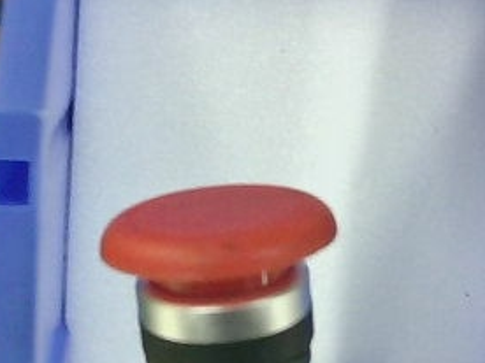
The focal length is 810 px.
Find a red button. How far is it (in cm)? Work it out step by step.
Position in the image: (231, 237)
Endpoints: (100, 245), (334, 234)
Size in the image = √((334 − 100)² + (245 − 234)²) = 234 px
Actual size ≈ 4.0 cm
Distance = focal length × actual size / size in the image = 810 × 4.0 / 234 = 13.8 cm
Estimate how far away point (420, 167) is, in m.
0.31
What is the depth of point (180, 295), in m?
0.13
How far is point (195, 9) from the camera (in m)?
0.29
